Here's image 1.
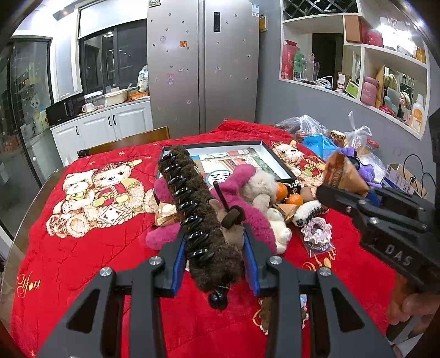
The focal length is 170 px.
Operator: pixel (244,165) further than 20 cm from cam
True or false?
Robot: true
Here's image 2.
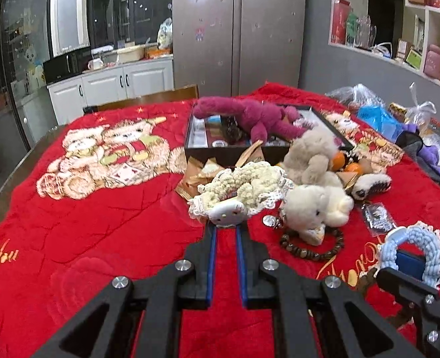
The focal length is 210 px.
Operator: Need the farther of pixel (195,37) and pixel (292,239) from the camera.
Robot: pixel (195,37)
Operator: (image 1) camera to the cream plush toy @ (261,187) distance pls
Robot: 25.6 cm
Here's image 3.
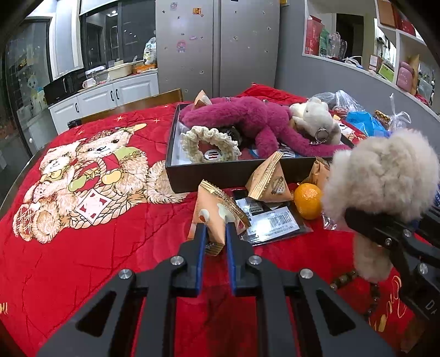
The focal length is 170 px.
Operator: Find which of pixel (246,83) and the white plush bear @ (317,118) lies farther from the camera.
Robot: pixel (246,83)
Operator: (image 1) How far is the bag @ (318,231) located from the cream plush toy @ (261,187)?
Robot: 14.9 cm
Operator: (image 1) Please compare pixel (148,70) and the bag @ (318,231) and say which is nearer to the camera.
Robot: the bag @ (318,231)
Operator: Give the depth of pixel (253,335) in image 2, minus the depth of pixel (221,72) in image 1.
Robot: -95.8 cm
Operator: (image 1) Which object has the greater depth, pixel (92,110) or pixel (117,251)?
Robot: pixel (92,110)
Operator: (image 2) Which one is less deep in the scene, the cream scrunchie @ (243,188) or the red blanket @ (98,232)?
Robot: the cream scrunchie
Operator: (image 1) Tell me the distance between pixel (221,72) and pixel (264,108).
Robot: 47.6 cm
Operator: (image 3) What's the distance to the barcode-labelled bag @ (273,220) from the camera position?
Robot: 15.7 cm
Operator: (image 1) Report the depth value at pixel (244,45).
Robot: 98.2 cm
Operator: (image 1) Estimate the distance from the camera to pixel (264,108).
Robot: 130.7 cm
